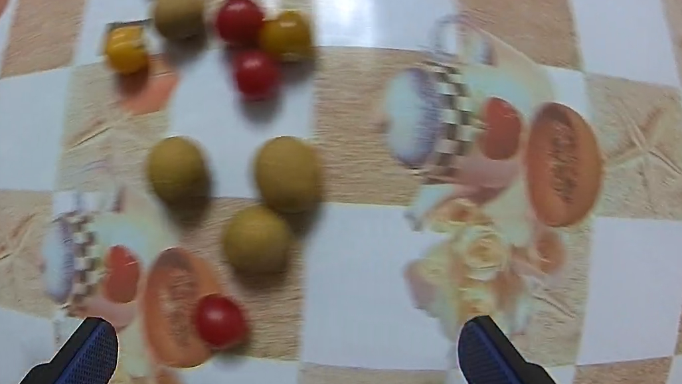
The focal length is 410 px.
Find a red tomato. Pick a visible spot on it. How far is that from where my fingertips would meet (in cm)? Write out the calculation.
Where the fingertips would meet: pixel (290, 318), depth: about 12.9 cm
Red tomato: pixel (221, 321), depth: about 15.0 cm
Forward = object depth - fingertip depth = 15.0 - 12.9 = 2.1 cm
Right of the fingertips: about -2.6 cm
Down from the fingertips: about 0.7 cm
Total distance = sqrt(forward^2 + right^2 + down^2) = sqrt(2.1^2 + (-2.6)^2 + 0.7^2) = 3.4 cm
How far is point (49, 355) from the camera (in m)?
0.181
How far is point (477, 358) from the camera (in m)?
0.093
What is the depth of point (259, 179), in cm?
14.8
